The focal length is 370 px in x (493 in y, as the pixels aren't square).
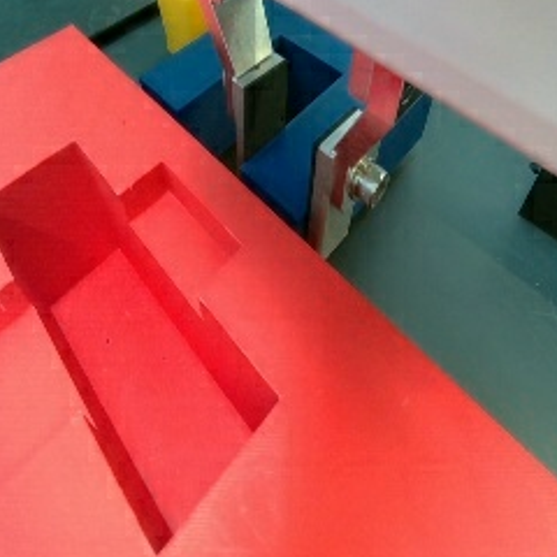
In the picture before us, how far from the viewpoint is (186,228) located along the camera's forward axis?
0.388 ft

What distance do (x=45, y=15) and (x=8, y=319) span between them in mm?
216

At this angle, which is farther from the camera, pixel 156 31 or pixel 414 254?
pixel 156 31

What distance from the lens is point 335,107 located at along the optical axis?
0.569 feet

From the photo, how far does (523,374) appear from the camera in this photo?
0.462 feet

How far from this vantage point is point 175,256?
0.114 meters

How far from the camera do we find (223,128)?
204mm

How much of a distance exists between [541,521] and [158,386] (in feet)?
0.368

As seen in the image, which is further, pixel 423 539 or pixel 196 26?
pixel 196 26

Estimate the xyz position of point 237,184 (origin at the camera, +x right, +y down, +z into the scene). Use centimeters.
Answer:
(-1.3, -2.2, 11.4)

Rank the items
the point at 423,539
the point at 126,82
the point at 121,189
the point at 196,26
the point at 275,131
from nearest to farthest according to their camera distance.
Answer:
the point at 423,539
the point at 121,189
the point at 126,82
the point at 275,131
the point at 196,26

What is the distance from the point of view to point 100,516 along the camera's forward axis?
0.234 feet

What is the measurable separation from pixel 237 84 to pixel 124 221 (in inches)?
2.31

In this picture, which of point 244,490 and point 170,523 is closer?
point 244,490

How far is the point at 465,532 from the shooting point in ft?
0.227

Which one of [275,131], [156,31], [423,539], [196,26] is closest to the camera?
[423,539]

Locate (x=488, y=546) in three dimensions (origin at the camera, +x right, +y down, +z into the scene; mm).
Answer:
(39, 37, 68)

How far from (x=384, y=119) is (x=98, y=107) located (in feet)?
0.341

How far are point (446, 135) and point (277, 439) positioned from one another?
7.21 inches

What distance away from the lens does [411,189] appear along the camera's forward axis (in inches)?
7.40

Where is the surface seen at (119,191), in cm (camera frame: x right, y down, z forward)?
(-5.1, -2.1, 11.4)

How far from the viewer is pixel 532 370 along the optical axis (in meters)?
0.142

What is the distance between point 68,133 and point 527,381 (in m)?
0.184
